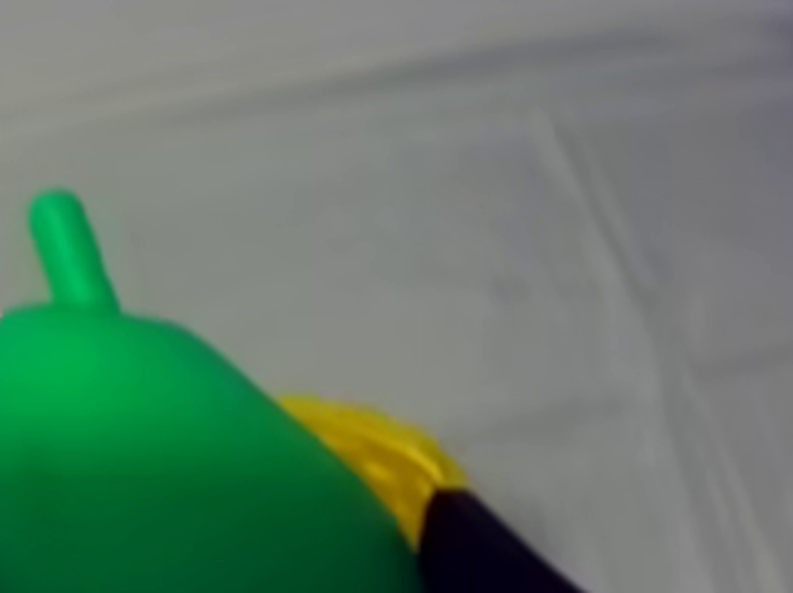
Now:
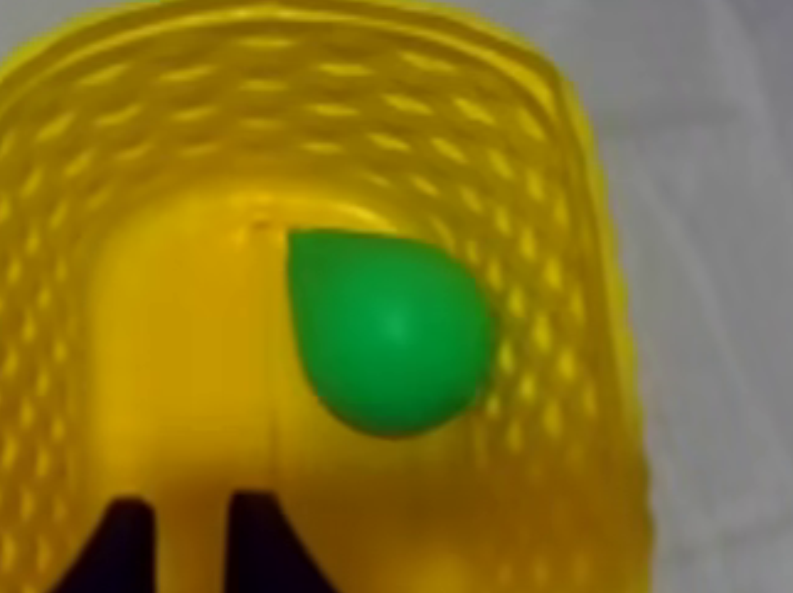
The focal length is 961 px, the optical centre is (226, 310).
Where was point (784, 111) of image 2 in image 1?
[675, 388]
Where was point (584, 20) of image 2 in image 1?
[491, 323]
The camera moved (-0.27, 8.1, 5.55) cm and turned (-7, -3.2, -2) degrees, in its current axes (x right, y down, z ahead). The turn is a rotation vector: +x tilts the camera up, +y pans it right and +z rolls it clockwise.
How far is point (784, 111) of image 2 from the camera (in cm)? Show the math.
Match in image 1: (675, 388)
Lens distortion: too large to triangulate
Depth ~ 35.8 cm
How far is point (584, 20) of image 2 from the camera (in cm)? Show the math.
Match in image 1: (491, 323)
Lens distortion: too large to triangulate
Depth ~ 37.3 cm
